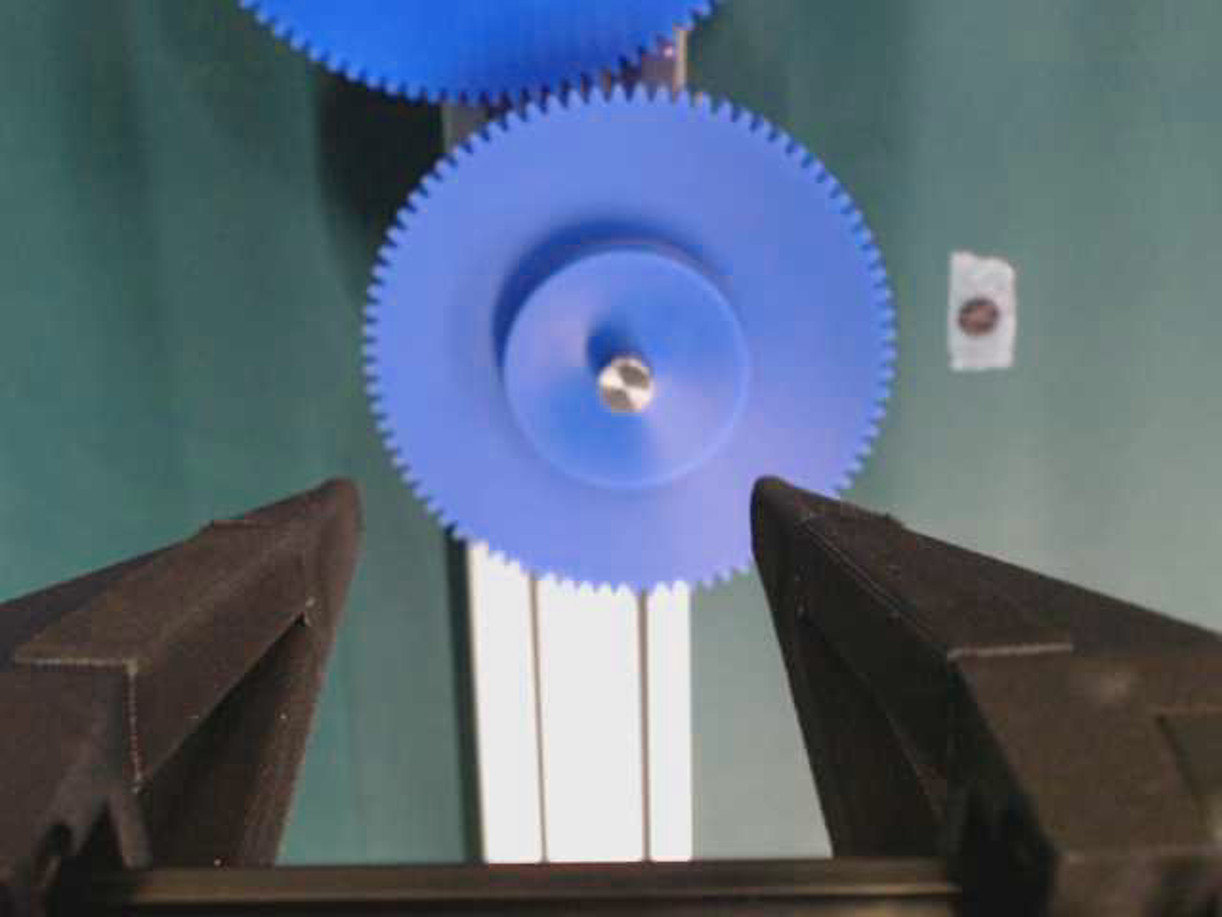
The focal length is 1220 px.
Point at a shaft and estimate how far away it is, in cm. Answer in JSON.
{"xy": [625, 386], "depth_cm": 26.7}
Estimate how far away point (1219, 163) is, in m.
0.324
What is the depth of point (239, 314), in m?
0.348
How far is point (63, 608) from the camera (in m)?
0.111
